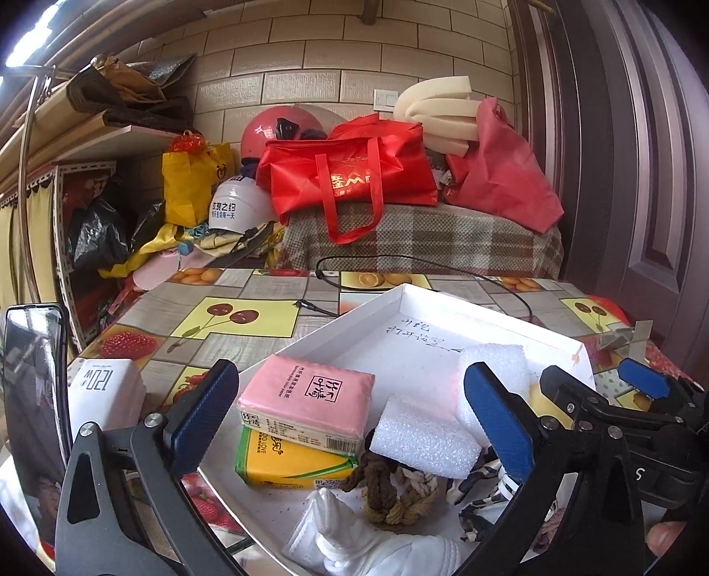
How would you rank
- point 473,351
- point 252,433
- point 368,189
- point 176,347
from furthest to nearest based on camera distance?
point 368,189 → point 176,347 → point 473,351 → point 252,433

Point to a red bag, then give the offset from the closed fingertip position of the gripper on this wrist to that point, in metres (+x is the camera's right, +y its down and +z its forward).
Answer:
(350, 173), offset (0.000, -0.277, 0.402)

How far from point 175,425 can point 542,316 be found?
476mm

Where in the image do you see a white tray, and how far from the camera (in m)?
(448,310), 0.313 m

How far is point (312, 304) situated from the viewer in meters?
0.382

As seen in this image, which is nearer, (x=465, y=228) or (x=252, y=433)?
(x=252, y=433)

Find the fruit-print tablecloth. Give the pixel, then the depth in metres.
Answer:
[231,319], 0.332 metres

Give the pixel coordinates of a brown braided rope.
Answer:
[383,496]

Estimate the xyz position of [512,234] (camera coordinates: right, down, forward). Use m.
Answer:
(0.382, -0.132, 0.558)

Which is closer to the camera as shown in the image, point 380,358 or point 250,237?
point 380,358

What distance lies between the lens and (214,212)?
0.658 meters

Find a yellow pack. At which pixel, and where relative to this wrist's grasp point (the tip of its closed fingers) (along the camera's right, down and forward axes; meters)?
[288,463], offset (-0.034, 0.061, -0.004)

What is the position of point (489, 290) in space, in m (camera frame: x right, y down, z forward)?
(0.254, 0.002, 0.454)

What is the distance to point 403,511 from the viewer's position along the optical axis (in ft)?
0.329

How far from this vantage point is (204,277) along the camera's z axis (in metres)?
0.442

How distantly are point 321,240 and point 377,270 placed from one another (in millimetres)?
146

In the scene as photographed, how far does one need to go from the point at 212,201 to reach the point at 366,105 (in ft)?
1.910

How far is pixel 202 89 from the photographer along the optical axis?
27.34 inches

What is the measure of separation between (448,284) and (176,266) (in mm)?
635

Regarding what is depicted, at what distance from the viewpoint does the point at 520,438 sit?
6.1 cm

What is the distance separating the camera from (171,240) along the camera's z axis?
0.616 metres

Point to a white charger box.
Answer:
[107,395]

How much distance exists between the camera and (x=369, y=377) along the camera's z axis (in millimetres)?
158
